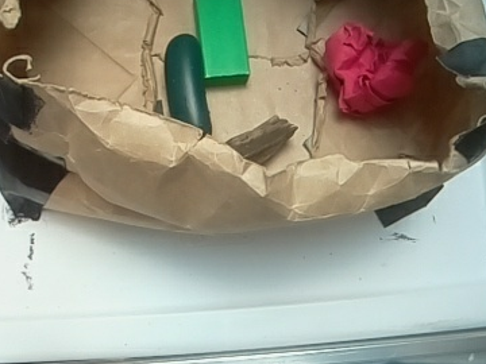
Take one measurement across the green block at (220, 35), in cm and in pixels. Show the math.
Physical span ≈ 2.9 cm
Edge pixels: (198, 38), (244, 33)
Span in pixels = √((244 − 198)² + (38 − 33)²) = 46 px
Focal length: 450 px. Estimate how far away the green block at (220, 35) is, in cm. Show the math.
Depth = focal length × physical span ÷ span in pixels = 450 × 2.9 ÷ 46 = 28.4 cm
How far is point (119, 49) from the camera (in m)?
0.288
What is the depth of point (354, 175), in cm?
17.4
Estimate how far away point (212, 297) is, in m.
0.277
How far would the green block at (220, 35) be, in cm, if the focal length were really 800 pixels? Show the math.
Depth = focal length × physical span ÷ span in pixels = 800 × 2.9 ÷ 46 = 50.4 cm
